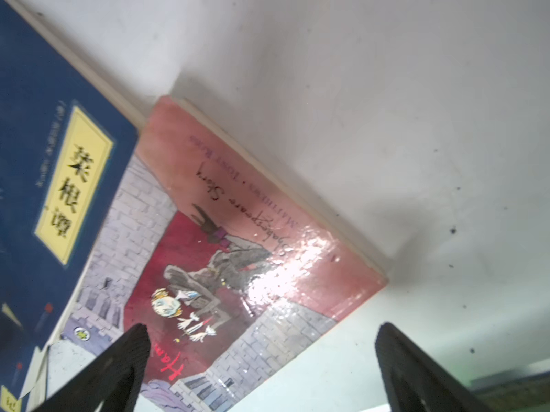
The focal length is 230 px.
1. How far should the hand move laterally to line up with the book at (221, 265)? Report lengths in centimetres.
left 2.4
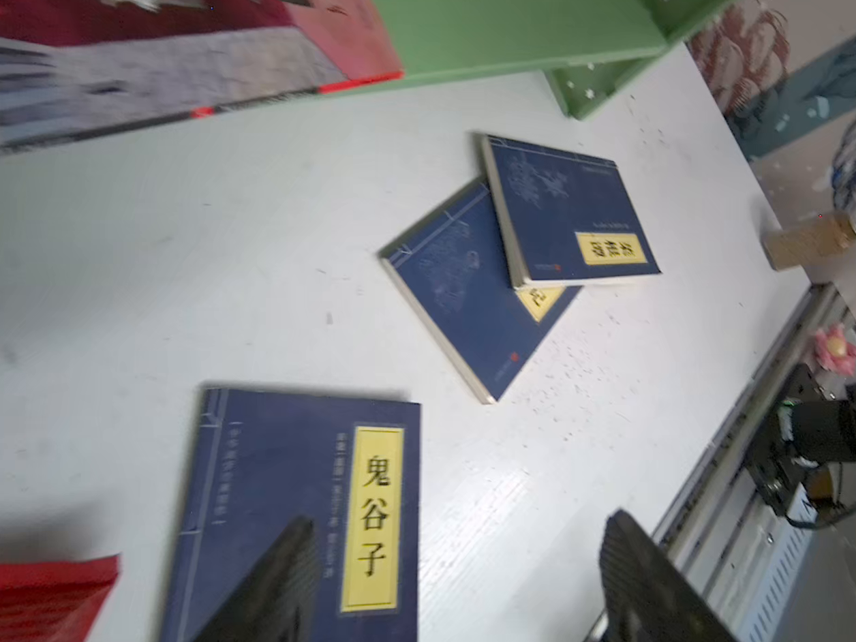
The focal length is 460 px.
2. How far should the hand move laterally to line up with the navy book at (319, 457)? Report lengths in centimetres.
left 8.3
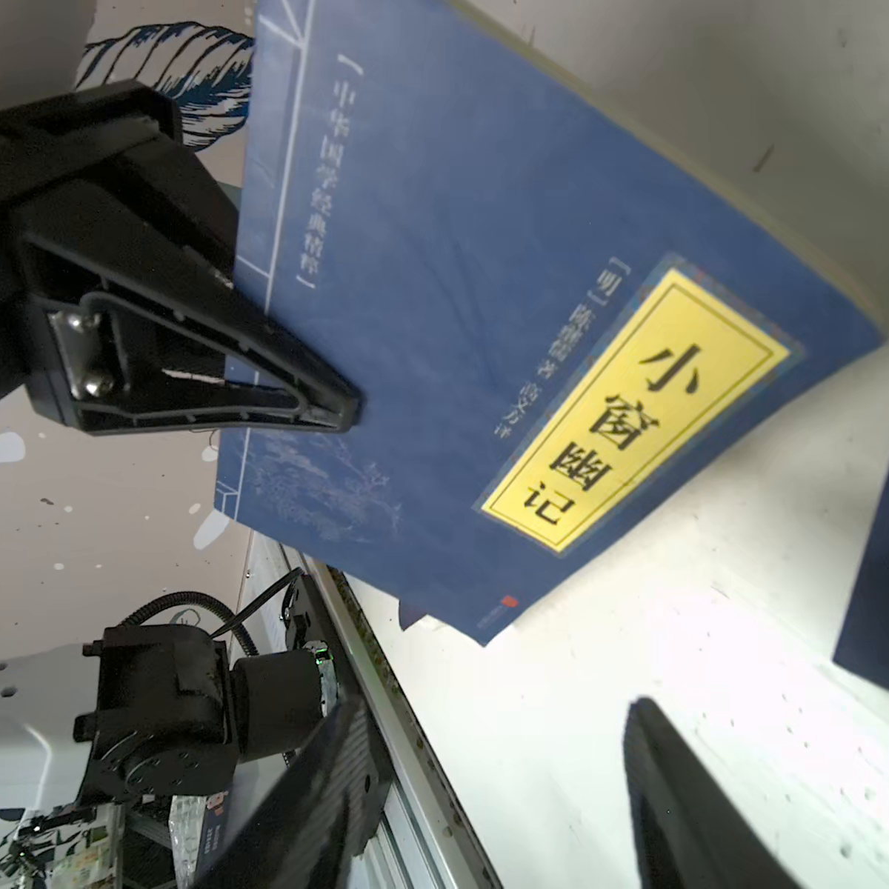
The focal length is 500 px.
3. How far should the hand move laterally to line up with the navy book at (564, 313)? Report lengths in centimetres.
right 1.4
